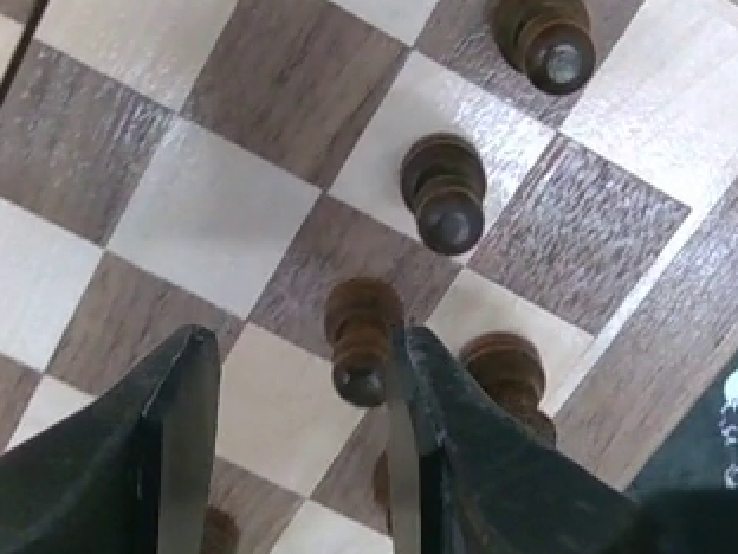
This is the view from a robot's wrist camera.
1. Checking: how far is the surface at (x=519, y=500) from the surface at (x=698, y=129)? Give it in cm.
Close to 11.6cm.
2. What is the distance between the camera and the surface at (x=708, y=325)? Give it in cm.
That's 19.7cm.
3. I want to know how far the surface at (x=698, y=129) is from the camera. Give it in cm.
Approximately 18.1cm.
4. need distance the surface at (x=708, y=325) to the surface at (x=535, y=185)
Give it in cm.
It comes to 4.5cm.
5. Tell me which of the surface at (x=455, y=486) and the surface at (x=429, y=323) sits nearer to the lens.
The surface at (x=455, y=486).
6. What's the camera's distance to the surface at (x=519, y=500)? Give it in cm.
The camera is 8.4cm from the surface at (x=519, y=500).
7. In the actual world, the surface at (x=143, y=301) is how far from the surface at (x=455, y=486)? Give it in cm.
Estimated: 11.9cm.
